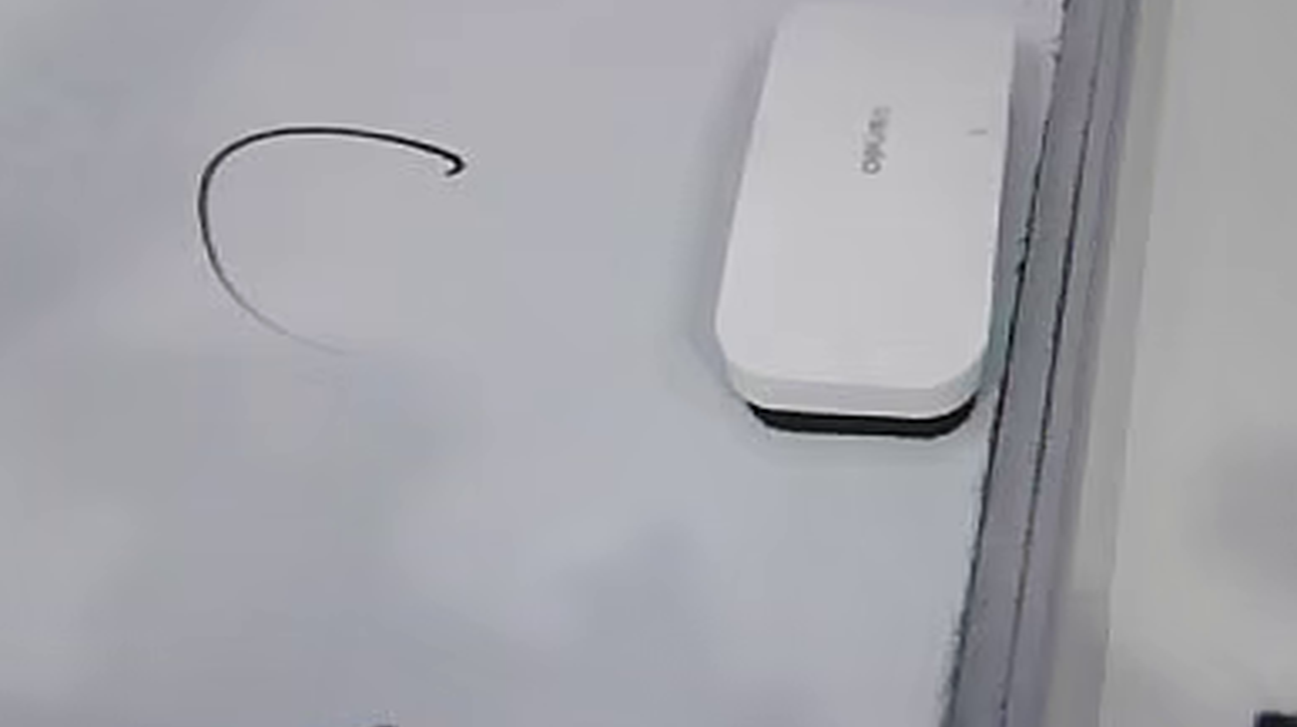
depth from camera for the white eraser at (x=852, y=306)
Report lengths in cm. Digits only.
36.7
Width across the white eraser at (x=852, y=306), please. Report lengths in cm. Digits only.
6.0
